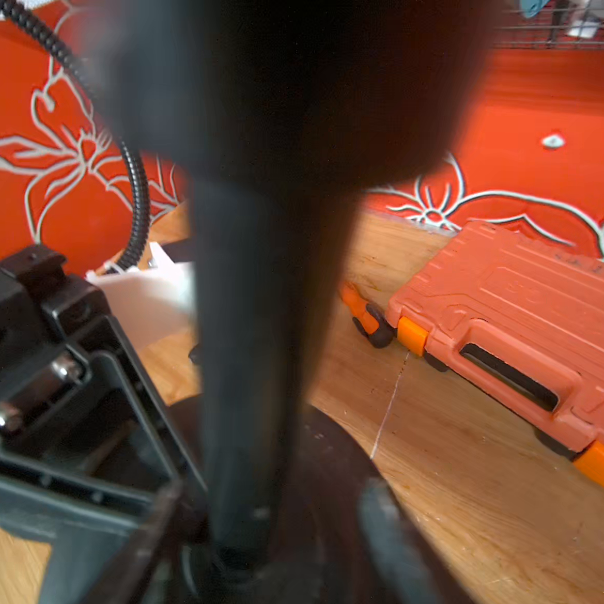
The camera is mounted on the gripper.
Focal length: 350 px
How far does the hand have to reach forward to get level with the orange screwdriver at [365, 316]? 0.314 m or so.
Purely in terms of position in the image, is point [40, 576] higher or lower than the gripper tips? Point [40, 576] is lower in the image.
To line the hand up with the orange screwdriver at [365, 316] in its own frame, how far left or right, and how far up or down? It's 0.106 m right and 0.117 m down.
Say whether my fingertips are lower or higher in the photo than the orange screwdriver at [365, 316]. In the photo, the fingertips appear lower than the orange screwdriver at [365, 316].
